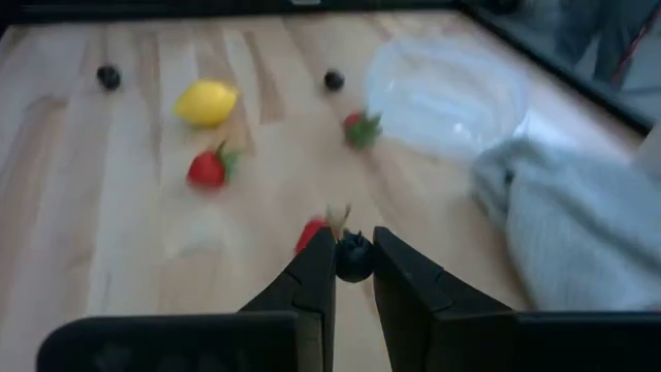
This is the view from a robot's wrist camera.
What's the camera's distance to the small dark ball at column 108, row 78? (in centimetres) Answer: roughly 35.9 cm
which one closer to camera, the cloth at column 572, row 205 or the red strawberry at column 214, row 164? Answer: the cloth
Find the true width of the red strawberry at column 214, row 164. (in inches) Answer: roughly 1.5 in
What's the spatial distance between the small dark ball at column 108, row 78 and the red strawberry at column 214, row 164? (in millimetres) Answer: roughly 193 mm
